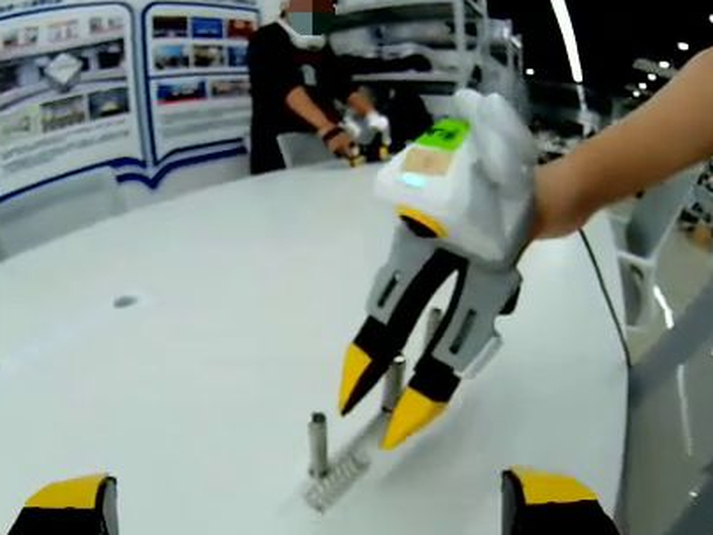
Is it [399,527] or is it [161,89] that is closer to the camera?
[399,527]

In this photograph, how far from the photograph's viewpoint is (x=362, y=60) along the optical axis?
233.9 cm

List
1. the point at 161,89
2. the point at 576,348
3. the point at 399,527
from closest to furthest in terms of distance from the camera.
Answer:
the point at 399,527, the point at 576,348, the point at 161,89

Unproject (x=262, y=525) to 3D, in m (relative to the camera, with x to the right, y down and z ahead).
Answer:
(-0.056, 0.164, 0.192)

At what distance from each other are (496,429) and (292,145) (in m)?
1.427

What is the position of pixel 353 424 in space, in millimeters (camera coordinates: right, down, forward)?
(0, 125, 281)

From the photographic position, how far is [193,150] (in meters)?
2.233

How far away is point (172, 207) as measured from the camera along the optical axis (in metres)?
0.942

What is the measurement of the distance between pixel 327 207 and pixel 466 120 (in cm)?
73.7

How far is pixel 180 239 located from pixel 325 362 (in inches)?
19.31

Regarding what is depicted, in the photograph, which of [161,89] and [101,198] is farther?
[161,89]

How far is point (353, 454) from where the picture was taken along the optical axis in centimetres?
25.3

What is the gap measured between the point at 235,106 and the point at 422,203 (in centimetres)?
264.1

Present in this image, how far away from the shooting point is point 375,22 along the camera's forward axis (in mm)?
2532

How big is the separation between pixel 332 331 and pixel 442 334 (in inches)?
8.43

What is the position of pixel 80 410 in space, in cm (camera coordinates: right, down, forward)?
(-25.5, 13.0, 26.0)

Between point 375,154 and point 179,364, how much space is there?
4.698ft

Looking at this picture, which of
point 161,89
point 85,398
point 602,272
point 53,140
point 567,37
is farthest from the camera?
point 567,37

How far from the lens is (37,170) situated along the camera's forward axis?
1.409 m

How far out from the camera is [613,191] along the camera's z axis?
201 millimetres

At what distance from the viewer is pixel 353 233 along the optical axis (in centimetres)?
69.9

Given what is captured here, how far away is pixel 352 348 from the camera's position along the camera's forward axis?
0.238 m
